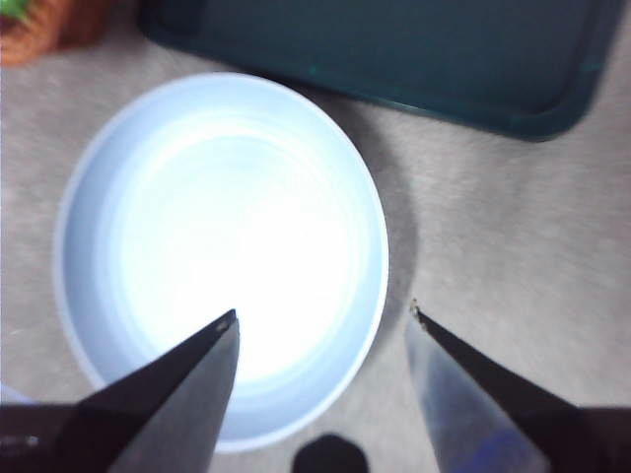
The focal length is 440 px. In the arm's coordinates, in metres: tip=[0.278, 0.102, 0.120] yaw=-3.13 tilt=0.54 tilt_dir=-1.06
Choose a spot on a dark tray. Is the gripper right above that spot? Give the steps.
Dark tray: pixel (511, 68)
Where the gripper would land: (370, 304)
Error right in the picture ≈ 0.067 m
Error up in the picture ≈ 0.115 m
Picture right, in the arm's axes = (cos(yaw), sin(yaw)) = (cos(-3.13), sin(-3.13)) = (-1.000, -0.012)
Picture up, in the arm's axes = (-sin(yaw), cos(yaw)) = (0.012, -1.000)
Move = error right × picture right + error up × picture up = 0.067 × (-1.000, -0.012) + 0.115 × (0.012, -1.000) = (-0.066, -0.116) m
New position = tip + move = (0.278, 0.102) + (-0.066, -0.116) = (0.212, -0.014) m
Length of the move = √((-0.066)² + (-0.116)²) = 0.133 m
Lined up (within 0.02 m)? 0.133 ≥ 0.02, so no
